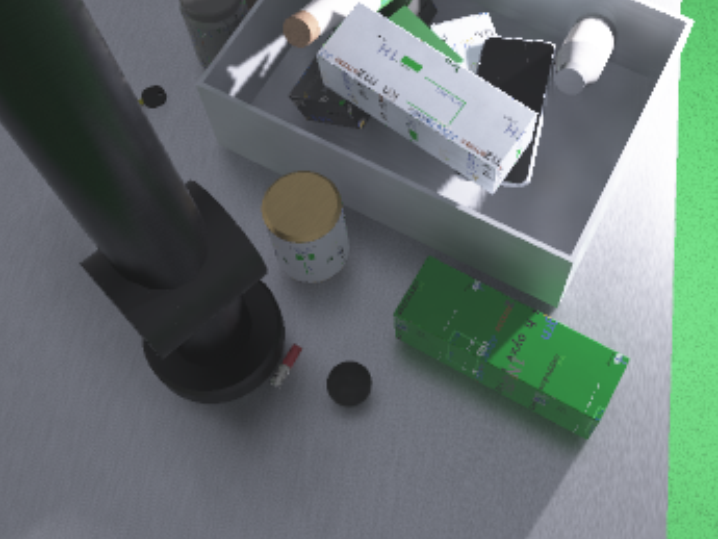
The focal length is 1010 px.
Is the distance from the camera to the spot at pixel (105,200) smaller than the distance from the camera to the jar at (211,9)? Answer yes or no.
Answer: yes
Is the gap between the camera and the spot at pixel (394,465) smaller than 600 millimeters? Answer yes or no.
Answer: no
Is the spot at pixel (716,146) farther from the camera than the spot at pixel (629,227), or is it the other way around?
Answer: I think the spot at pixel (716,146).
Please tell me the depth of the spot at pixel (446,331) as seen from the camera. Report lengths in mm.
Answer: 925 millimeters or so.
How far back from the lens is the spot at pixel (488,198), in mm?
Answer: Estimated at 1050 millimeters.
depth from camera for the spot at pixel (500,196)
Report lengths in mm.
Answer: 1050 millimeters, roughly.
